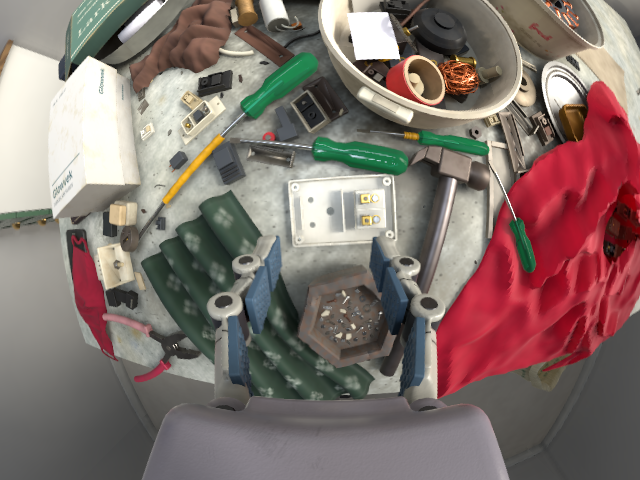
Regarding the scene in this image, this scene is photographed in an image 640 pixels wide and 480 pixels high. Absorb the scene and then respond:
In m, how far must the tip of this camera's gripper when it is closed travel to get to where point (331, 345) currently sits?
0.118

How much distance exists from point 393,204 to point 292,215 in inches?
3.78

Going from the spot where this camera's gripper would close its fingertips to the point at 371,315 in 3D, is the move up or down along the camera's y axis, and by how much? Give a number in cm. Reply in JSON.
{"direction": "down", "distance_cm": 5.5}

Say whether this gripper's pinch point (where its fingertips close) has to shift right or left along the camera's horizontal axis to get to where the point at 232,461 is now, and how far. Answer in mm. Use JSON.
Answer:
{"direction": "left", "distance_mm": 20}

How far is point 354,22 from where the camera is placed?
0.547 ft

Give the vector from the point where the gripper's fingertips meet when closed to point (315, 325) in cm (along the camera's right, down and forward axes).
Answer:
(-0.8, 6.6, 8.4)

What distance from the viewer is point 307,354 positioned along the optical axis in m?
0.234

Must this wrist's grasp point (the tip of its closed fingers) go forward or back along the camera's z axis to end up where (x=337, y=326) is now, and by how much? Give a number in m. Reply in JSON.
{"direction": "forward", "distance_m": 0.081}

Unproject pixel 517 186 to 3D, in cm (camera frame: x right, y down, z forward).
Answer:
(21.1, -5.7, 20.1)

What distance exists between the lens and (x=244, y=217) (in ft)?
0.797

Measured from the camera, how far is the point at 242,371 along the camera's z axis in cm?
6.7

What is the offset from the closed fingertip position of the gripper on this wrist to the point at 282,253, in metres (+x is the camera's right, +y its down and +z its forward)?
(-0.041, -0.001, 0.107)

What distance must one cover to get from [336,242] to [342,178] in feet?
0.199

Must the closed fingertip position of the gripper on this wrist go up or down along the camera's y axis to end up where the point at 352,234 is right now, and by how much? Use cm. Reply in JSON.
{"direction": "up", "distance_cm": 2.0}

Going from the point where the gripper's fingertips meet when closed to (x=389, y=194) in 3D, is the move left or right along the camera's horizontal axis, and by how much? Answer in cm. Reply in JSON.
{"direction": "right", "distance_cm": 6.3}

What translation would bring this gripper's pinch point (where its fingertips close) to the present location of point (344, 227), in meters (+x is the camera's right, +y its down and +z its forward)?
(0.019, -0.026, 0.083)

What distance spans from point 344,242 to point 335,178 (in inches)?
2.38

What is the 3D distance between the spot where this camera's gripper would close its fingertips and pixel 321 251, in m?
0.103

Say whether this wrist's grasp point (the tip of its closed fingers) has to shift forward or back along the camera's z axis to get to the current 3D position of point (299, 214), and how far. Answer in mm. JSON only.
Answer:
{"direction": "forward", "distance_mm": 98}

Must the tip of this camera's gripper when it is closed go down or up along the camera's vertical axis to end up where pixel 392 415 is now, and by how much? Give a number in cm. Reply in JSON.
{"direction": "down", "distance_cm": 2.4}
